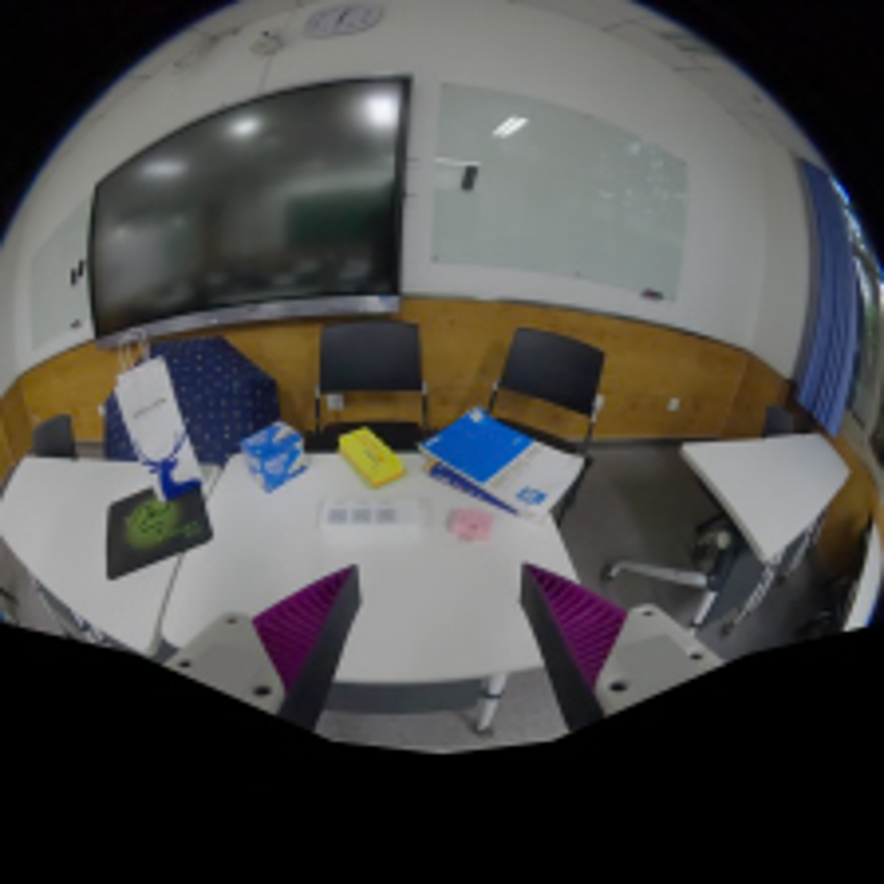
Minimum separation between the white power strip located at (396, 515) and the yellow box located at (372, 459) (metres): 0.064m
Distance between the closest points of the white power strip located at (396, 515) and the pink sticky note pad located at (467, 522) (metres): 0.051m
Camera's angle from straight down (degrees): 56°
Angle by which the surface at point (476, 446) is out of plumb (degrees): 86°
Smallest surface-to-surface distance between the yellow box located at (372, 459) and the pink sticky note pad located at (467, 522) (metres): 0.135m
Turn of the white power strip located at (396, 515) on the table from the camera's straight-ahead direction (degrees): 82°
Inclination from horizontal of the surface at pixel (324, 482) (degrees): 0°
